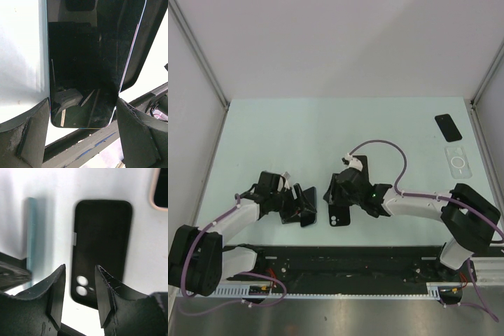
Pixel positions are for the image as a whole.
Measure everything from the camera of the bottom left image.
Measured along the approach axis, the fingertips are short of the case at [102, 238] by 2.0 in.
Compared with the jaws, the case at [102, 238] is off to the right.
